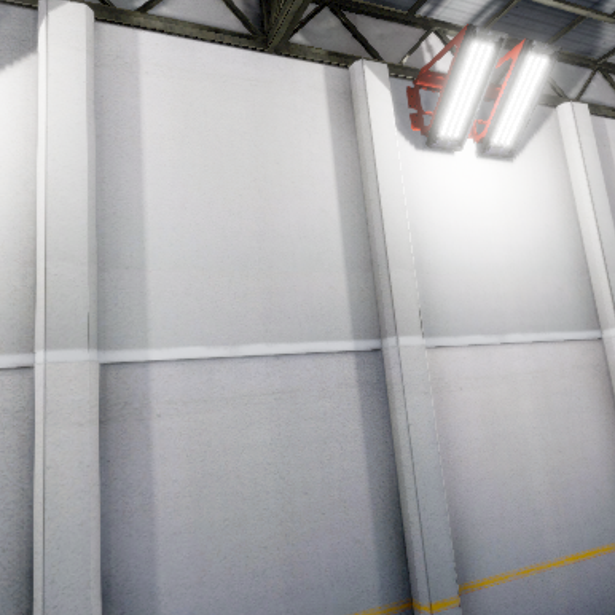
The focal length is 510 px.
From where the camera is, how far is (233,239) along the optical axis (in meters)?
5.99

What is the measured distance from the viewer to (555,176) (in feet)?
28.5

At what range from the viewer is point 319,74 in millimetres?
6994

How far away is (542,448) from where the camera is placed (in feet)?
24.4

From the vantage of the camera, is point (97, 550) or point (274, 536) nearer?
point (97, 550)

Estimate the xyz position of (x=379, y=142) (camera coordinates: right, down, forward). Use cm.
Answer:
(95, -224, 692)

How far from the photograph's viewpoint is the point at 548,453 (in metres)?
7.47

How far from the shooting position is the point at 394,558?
6140mm

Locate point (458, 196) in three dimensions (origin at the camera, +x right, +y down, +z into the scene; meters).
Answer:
(2.19, -1.65, 7.66)

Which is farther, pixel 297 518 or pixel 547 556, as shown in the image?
pixel 547 556

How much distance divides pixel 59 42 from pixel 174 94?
1.33 metres

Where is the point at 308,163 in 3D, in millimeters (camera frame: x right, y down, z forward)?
(-15, -1898, 6643)

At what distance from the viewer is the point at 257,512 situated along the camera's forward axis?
218 inches

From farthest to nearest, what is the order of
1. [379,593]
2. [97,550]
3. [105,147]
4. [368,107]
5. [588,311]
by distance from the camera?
[588,311], [368,107], [379,593], [105,147], [97,550]

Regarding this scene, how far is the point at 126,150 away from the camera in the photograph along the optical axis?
5.62m

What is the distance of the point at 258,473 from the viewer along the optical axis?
18.4 ft

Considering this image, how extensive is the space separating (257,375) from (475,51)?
16.9 feet

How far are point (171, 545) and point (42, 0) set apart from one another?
5.97 meters

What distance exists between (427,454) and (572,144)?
19.5ft

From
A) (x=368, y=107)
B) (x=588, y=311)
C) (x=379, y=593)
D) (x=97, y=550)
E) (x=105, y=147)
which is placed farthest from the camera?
(x=588, y=311)

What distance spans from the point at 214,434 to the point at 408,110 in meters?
5.37

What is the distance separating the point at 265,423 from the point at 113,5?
5224 millimetres
